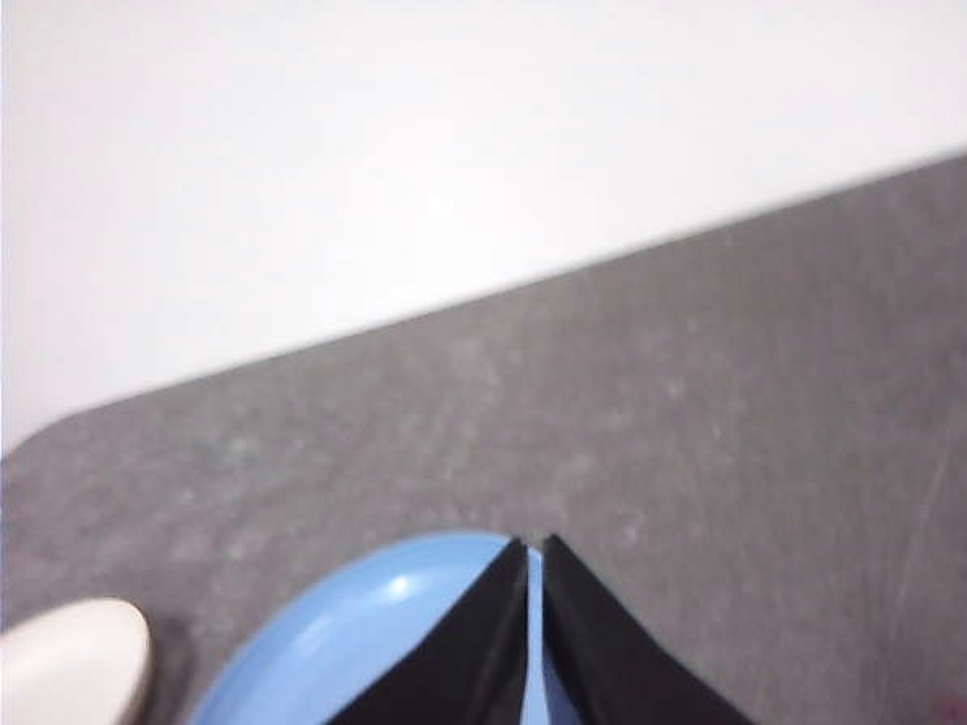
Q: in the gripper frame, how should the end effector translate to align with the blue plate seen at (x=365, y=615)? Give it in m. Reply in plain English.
0.090 m left and 0.186 m down to line up with the blue plate.
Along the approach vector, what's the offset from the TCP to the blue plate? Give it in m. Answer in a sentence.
The blue plate is 0.218 m ahead.
